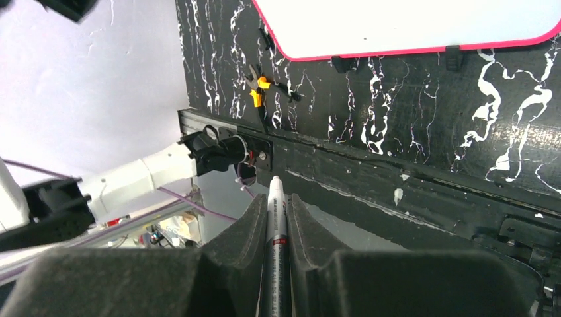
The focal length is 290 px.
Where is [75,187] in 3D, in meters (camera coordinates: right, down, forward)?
(-0.327, 0.042, 0.450)

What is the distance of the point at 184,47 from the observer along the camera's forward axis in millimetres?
771

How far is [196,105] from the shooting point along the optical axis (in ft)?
2.645

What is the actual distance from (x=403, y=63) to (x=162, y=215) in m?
0.786

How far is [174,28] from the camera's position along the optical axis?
78.1 centimetres

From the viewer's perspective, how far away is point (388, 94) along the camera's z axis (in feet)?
1.309

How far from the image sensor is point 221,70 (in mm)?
673

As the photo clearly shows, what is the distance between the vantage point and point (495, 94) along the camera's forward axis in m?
0.311

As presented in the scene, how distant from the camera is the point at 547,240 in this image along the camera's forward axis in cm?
30.8

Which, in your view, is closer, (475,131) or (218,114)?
(475,131)

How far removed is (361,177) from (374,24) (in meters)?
0.232

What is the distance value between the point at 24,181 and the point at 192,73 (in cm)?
47.9

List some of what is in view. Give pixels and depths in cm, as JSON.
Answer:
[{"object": "marker", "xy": [276, 221], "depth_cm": 11.4}]

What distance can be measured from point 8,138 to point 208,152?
462mm

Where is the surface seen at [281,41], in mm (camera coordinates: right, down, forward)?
(1, -191, 457)

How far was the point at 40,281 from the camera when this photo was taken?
0.103ft

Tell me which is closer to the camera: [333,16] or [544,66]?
[544,66]

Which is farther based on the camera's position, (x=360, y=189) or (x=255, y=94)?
(x=255, y=94)
